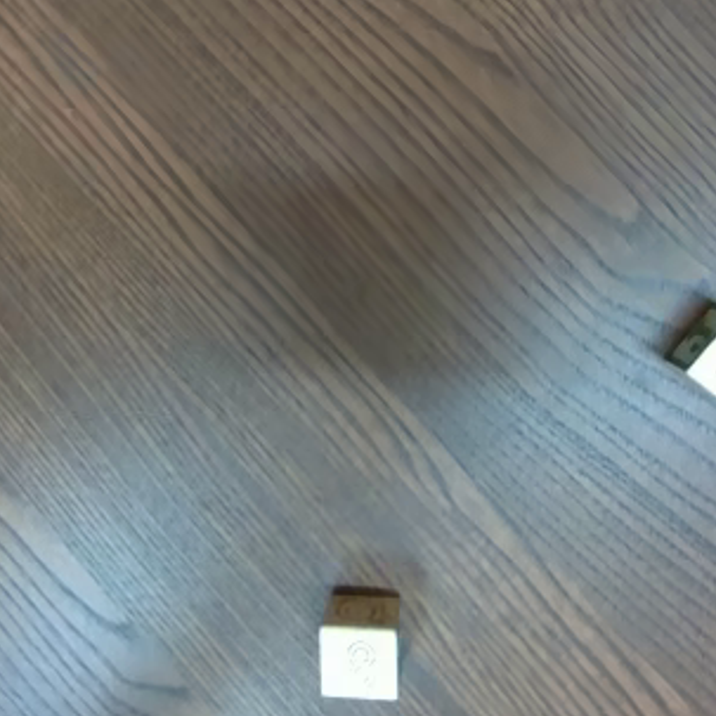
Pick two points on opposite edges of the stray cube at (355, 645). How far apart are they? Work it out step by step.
Real size ~ 3.0 cm
Endpoints: (320, 645), (395, 645)
Size in the image = 395 - 320 = 75 px
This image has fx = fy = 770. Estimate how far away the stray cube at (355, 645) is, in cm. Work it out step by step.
Distance = focal length * real size / size in the image = 770 * 3.0 / 75 = 30.8 cm
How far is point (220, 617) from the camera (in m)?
0.340
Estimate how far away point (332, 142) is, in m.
0.313
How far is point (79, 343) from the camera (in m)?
0.338
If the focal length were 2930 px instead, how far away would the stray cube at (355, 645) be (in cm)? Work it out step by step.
Distance = focal length * real size / size in the image = 2930 * 3.0 / 75 = 117.2 cm
